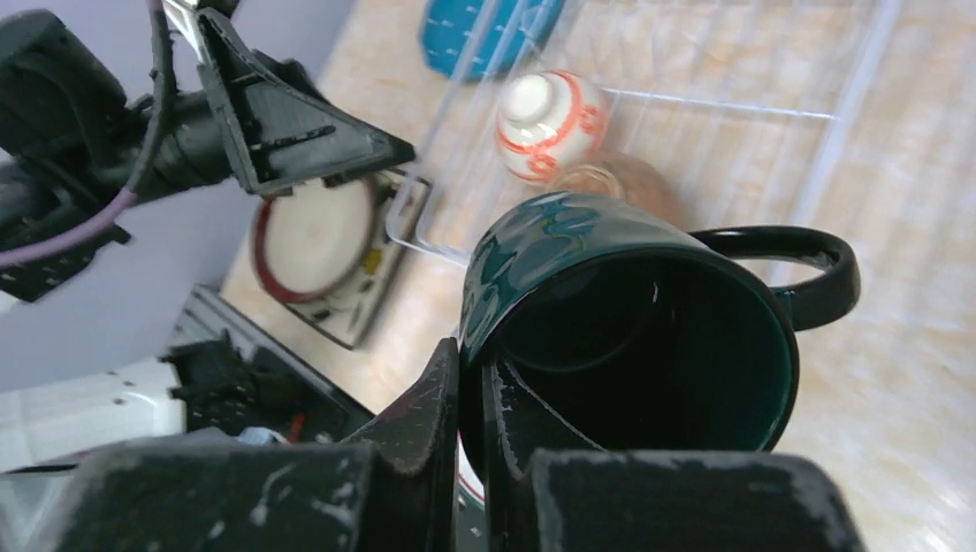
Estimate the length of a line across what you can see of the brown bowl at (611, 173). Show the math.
Actual size ≈ 8.8 cm
Edge pixels: (568, 166), (679, 198)
Apparent size = sqrt((679 - 568)^2 + (198 - 166)^2) = 116 px
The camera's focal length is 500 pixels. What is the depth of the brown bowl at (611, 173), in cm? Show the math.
Distance = focal length * actual size / apparent size = 500 * 8.8 / 116 = 37.9 cm
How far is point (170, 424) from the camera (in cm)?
45.9
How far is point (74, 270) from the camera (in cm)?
32.3
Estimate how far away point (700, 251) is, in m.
0.119
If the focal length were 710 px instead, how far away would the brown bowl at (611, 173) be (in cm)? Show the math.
Distance = focal length * actual size / apparent size = 710 * 8.8 / 116 = 53.9 cm
